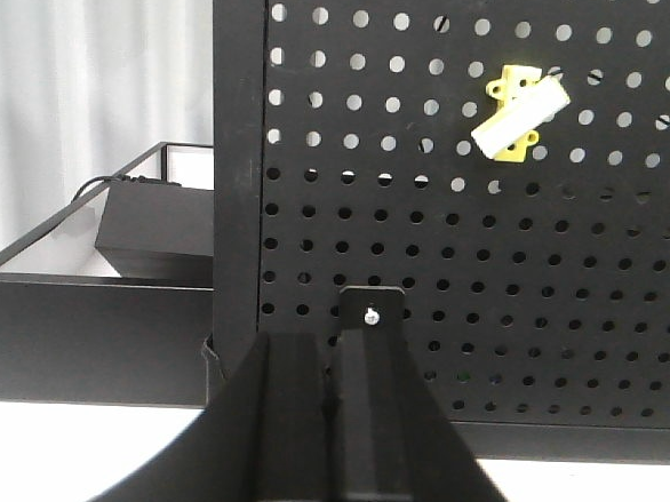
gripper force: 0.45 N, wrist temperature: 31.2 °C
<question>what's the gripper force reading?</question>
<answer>0.45 N</answer>
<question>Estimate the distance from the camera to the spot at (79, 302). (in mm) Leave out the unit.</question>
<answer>286</answer>
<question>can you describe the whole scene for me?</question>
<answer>a black panel full of round holes stands upright on a white surface, with a yellow and white piece attached near its upper right. to the left there's a black frame with a dark box-like part and a cable, in front of a pale backdrop. blurry dark gripper fingers reach in from the bottom.</answer>
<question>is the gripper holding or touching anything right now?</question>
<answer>it doesn't clearly seem to be holding anything, though the blurry dark fingers make it hard to tell.</answer>
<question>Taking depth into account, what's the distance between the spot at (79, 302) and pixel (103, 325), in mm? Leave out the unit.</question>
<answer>17</answer>
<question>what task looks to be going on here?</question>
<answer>it's hard to say for sure, but the gripper seems to be working near a black pegboard panel, perhaps to reach something on it.</answer>
